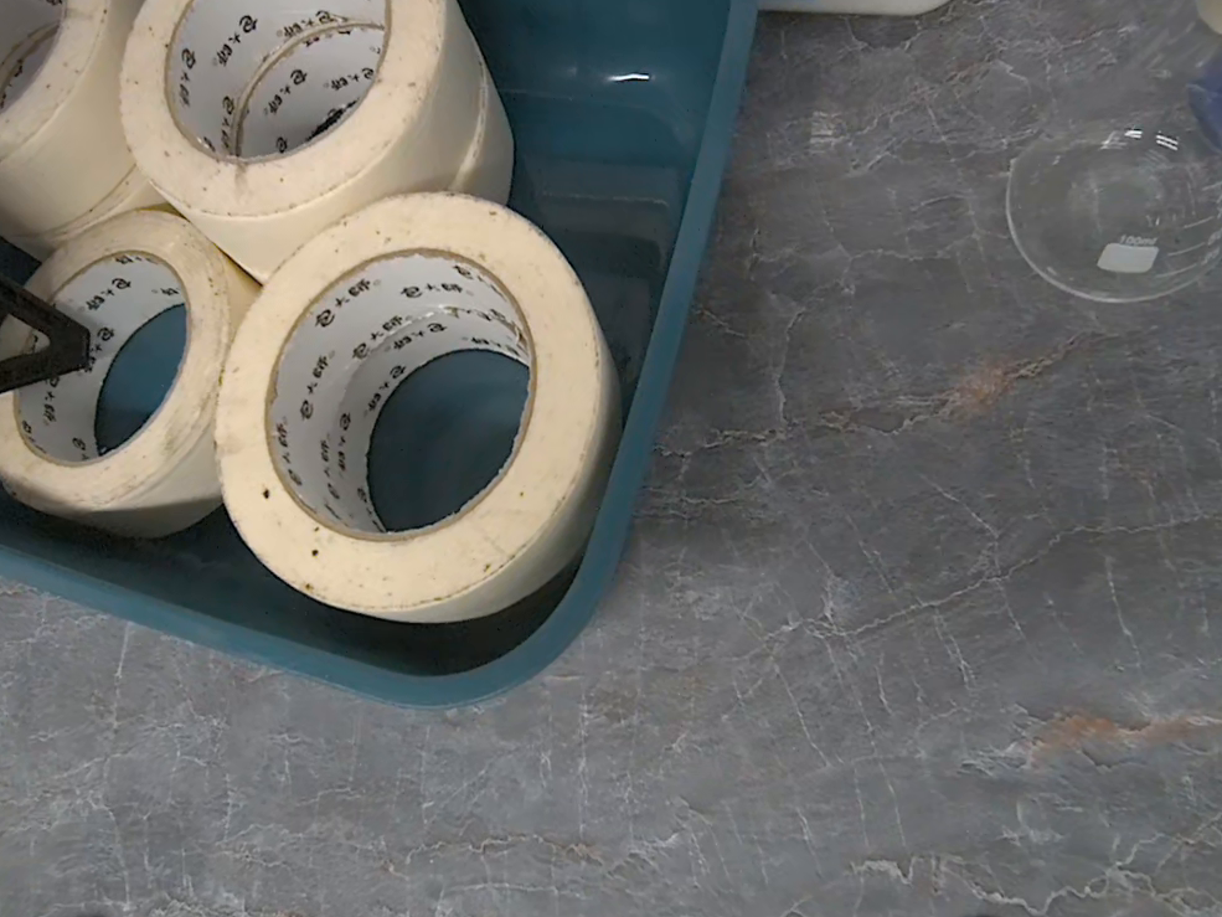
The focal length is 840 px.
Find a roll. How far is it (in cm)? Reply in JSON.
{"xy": [429, 276], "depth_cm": 25.2}
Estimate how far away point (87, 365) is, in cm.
34.8
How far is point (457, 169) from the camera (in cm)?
28.6
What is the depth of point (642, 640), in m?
0.275
